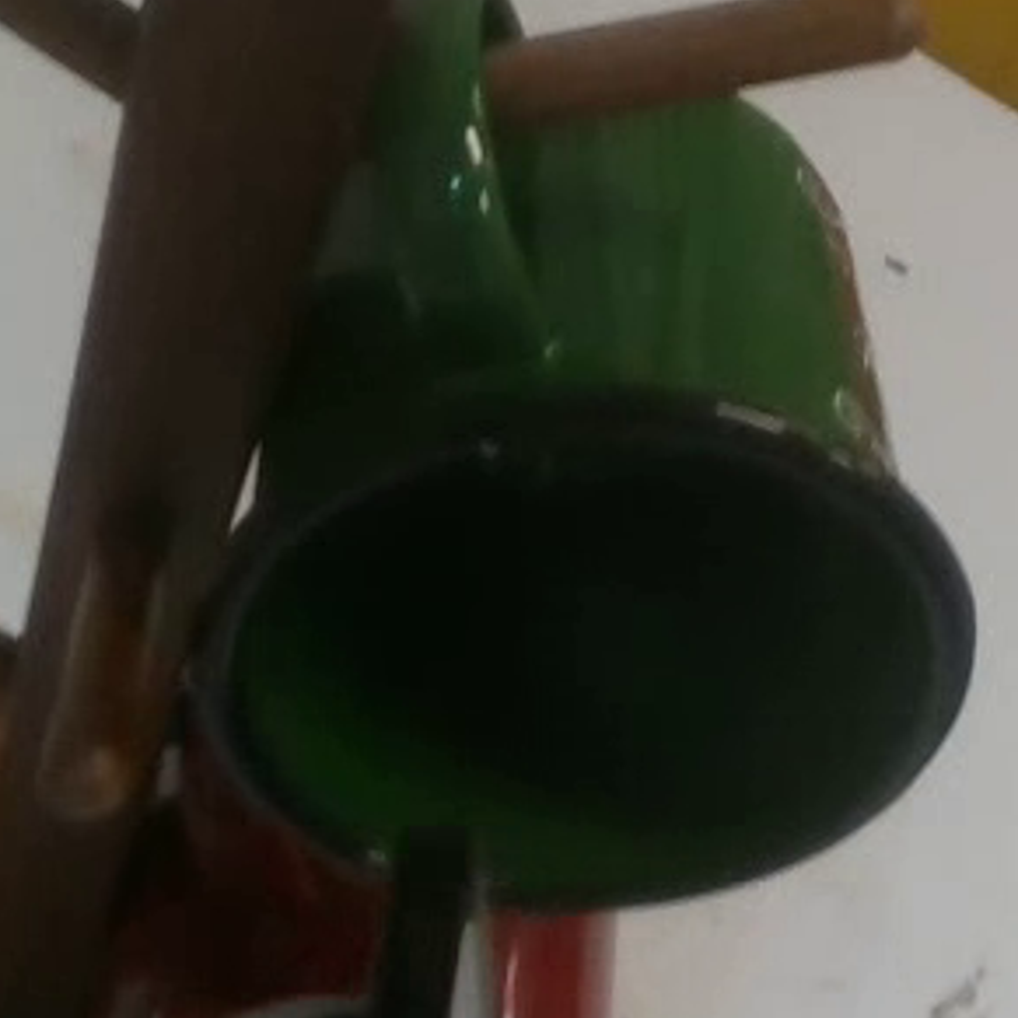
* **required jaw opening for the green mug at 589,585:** 3.2 in
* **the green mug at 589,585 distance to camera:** 11.8 in
